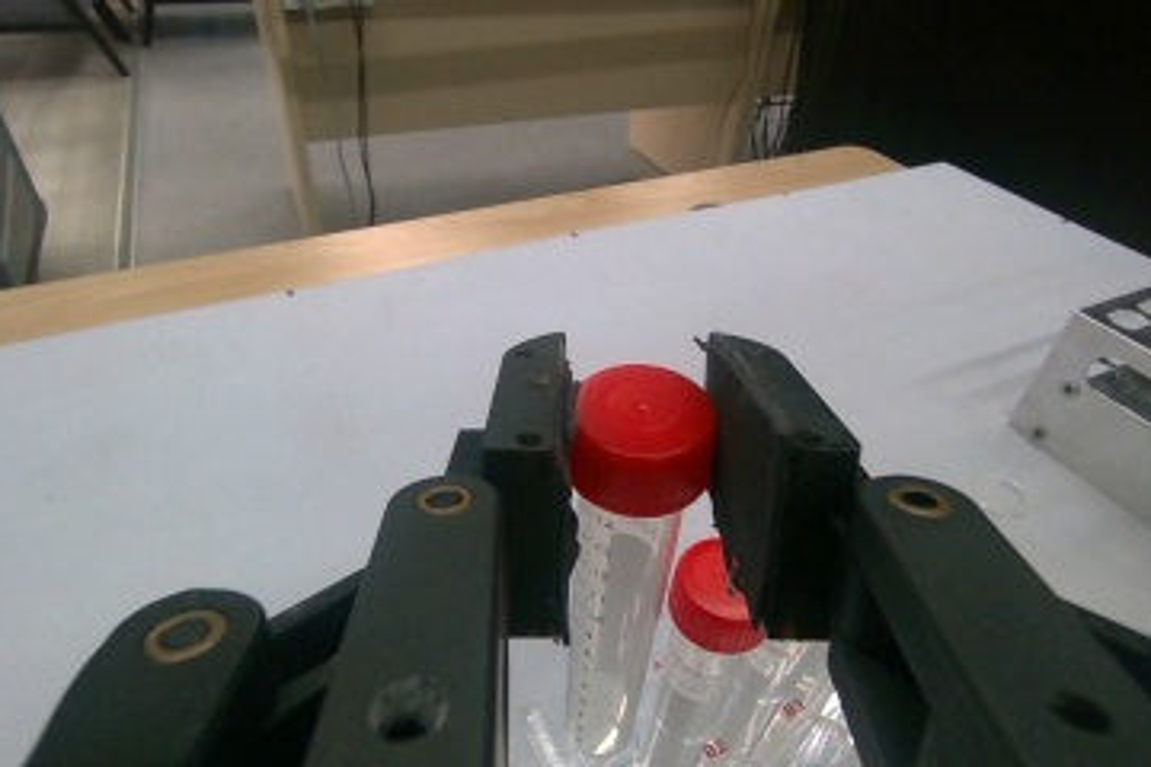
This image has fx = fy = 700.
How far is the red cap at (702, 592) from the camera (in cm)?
12.3
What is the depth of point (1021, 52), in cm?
111.8
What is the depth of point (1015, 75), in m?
1.135
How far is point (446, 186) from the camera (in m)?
2.141
